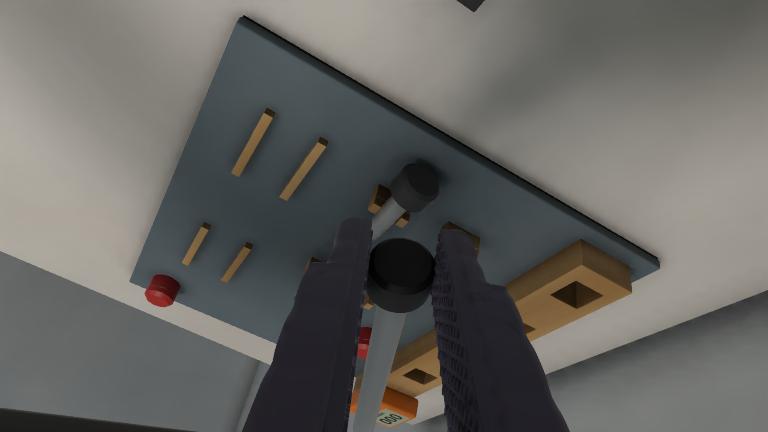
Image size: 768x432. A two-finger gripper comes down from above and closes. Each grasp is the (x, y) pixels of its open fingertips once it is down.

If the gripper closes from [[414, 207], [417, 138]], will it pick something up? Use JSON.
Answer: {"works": false, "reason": "blocked"}

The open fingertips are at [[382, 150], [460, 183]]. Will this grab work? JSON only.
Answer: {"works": true}

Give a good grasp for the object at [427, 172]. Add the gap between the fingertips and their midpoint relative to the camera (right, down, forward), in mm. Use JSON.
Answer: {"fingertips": [[376, 148], [452, 199]], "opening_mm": 54, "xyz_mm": [17, -23, 319]}

